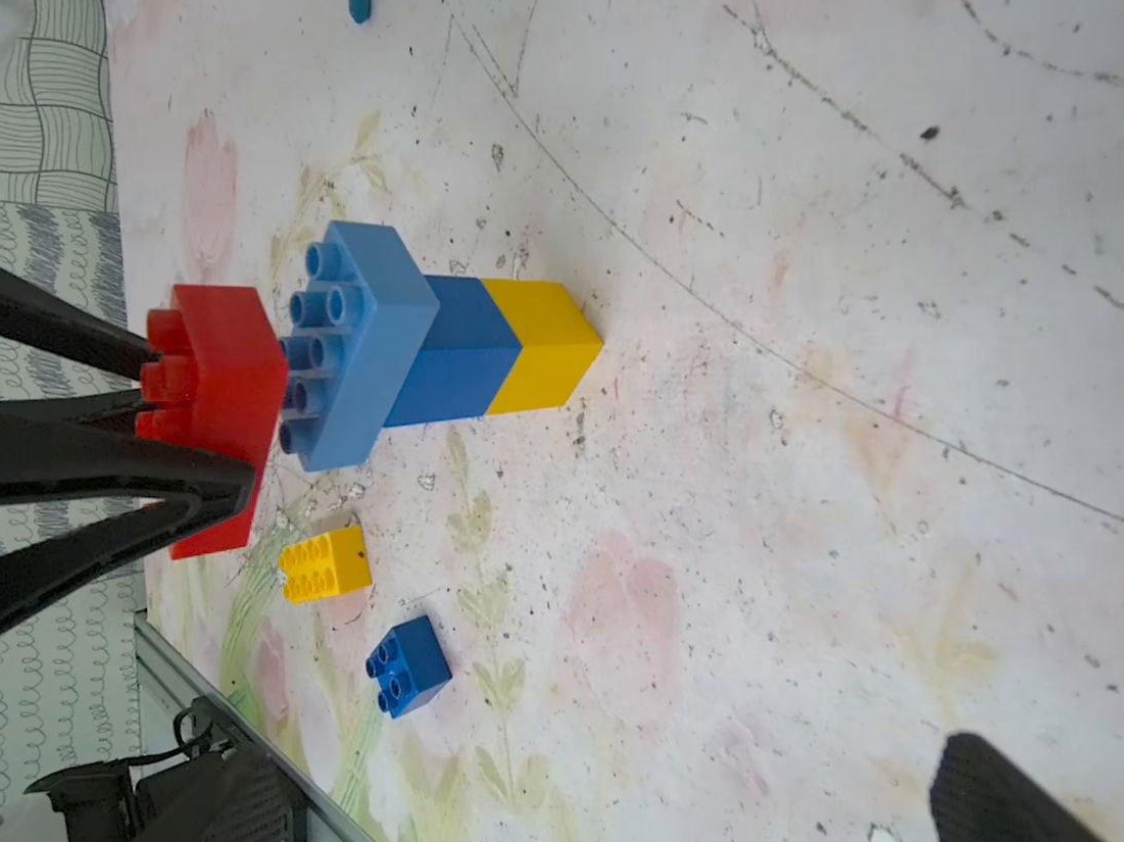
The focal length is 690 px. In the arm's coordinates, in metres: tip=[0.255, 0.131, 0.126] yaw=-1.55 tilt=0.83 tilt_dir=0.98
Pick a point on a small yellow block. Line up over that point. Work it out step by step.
Small yellow block: at (555, 334)
Where the gripper would land: (897, 590)
Error right in the picture ≈ -0.104 m
Error up in the picture ≈ 0.065 m
Picture right, in the arm's axes = (cos(yaw), sin(yaw)) = (cos(-1.55), sin(-1.55)) = (0.021, -1.000)
Picture up, in the arm's axes = (-sin(yaw), cos(yaw)) = (1.000, 0.021)
Move = error right · picture right + error up · picture up = -0.104 · (0.021, -1.000) + 0.065 · (1.000, 0.021) = (0.063, 0.105) m
Target = tip + move = (0.255, 0.131) + (0.063, 0.105) = (0.318, 0.236) m
Distance to move = √(0.063² + 0.105²) = 0.122 m
Lined up to begin with (within 0.02 m)? 0.122 ≥ 0.02, so no
